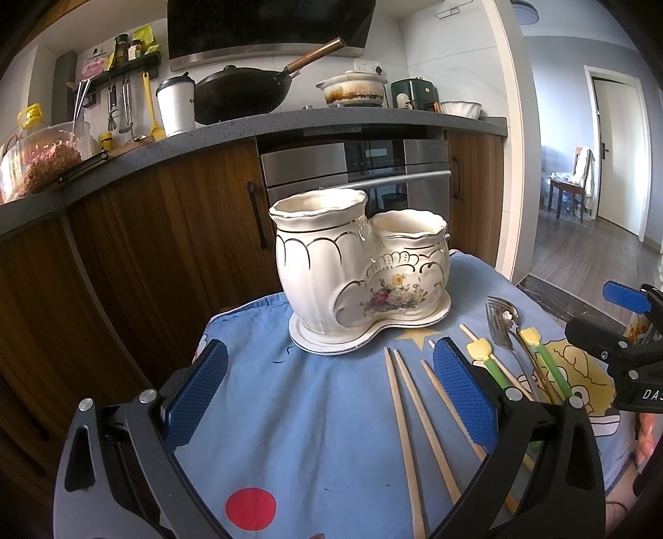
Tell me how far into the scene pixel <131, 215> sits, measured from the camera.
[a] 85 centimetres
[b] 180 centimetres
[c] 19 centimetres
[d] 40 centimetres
d

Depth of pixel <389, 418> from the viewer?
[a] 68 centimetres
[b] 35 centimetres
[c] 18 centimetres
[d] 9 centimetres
c

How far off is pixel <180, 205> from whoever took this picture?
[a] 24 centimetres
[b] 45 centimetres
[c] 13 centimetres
b

